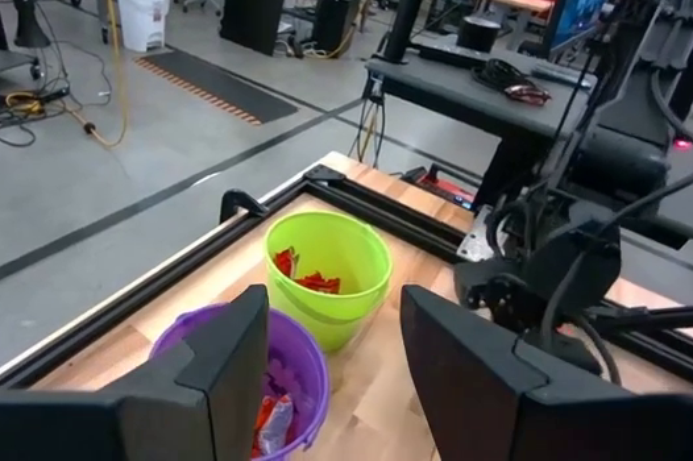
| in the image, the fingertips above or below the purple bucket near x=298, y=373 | Above. |
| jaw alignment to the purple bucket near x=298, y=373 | Left: 0 inches; down: 8 inches. |
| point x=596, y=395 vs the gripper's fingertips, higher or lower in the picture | Lower. |
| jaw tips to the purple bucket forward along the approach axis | 9 inches. |
